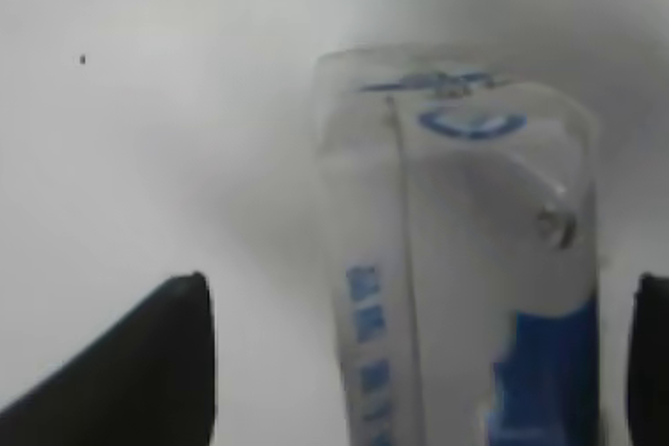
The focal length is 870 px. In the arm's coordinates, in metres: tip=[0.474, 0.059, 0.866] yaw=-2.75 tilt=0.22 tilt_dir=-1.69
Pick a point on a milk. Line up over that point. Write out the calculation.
Milk: at (456, 295)
Spot straight below the gripper: (424, 345)
Gap right in the image ≈ 0.003 m
Gap up in the image ≈ 0.012 m
Image right, in the arm's axes = (cos(yaw), sin(yaw)) = (cos(-2.75), sin(-2.75)) = (-0.924, -0.382)
Image up, in the arm's axes = (-sin(yaw), cos(yaw)) = (0.382, -0.924)
Move = gap right × image right + gap up × image up = 0.003 × (-0.924, -0.382) + 0.012 × (0.382, -0.924) = (0.002, -0.012) m
Goal = tip + move = (0.474, 0.059) + (0.002, -0.012) = (0.476, 0.047) m
Length of the move = √(0.002² + (-0.012)²) = 0.012 m
Lined up before moving (within 0.02 m)? 0.012 < 0.02, so yes
